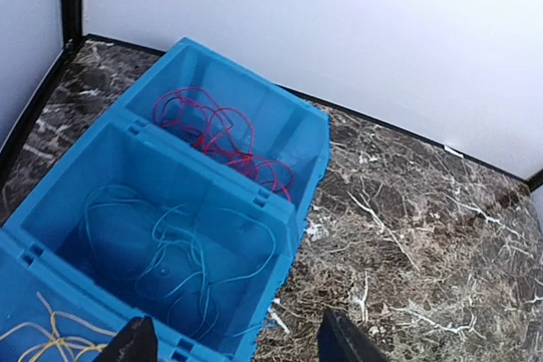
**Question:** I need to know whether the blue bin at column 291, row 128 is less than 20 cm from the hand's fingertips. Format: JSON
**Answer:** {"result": false}

